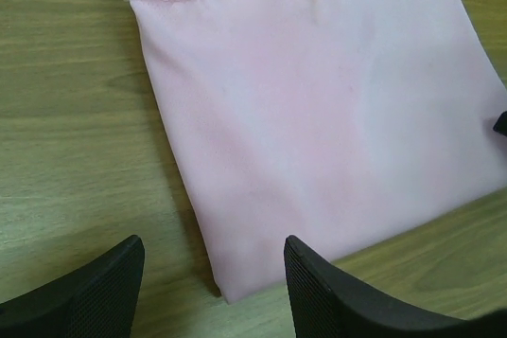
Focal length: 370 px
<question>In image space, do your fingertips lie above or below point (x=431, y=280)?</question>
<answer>above</answer>
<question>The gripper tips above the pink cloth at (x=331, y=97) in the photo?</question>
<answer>no</answer>
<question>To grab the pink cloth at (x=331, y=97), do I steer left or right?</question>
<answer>right</answer>
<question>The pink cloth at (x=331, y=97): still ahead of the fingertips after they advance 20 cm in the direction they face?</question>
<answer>no</answer>
